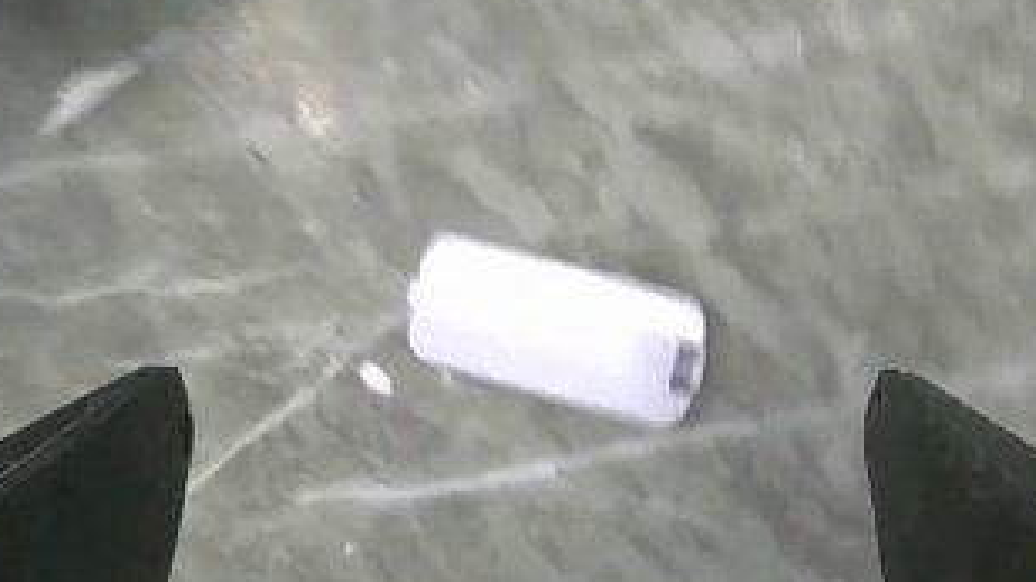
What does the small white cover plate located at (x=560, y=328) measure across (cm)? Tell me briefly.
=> The small white cover plate located at (x=560, y=328) is roughly 2.9 cm across.
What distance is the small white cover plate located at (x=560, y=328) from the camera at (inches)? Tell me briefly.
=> The small white cover plate located at (x=560, y=328) lies at roughly 10.7 in from the camera.
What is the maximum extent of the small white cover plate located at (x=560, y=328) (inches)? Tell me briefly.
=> At full length, the small white cover plate located at (x=560, y=328) measures close to 2.5 in.
